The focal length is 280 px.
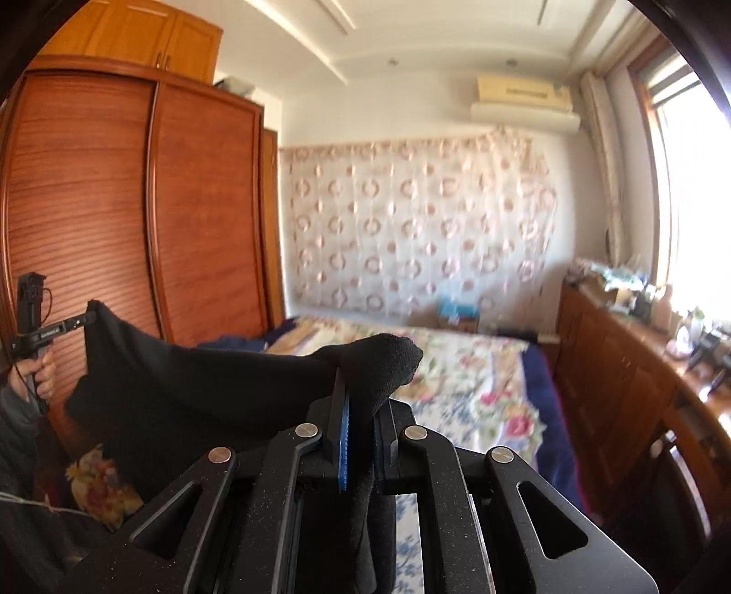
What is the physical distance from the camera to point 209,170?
1095 millimetres

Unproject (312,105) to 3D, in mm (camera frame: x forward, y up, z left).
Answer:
(2116, 1822, 426)

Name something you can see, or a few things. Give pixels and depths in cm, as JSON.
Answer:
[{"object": "floral quilt", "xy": [461, 379], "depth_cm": 113.6}]

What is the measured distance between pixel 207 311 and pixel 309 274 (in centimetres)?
141.9

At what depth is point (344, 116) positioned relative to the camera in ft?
6.742

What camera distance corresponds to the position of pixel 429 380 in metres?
1.144

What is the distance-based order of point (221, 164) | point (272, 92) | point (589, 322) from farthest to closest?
point (272, 92) > point (589, 322) > point (221, 164)

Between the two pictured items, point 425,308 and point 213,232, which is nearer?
point 213,232

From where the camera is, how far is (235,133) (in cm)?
119.0

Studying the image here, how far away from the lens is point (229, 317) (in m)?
1.358

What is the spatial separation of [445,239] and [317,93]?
179.3 centimetres

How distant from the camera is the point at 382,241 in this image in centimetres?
225.3

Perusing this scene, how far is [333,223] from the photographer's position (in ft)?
7.691

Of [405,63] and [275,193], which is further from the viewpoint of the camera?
[275,193]

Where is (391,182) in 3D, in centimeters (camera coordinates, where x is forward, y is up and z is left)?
(208.6, 95.6, -26.5)

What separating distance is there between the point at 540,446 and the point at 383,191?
2.019 m

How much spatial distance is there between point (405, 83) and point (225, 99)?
1.534 metres

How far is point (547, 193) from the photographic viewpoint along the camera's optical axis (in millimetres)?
1671
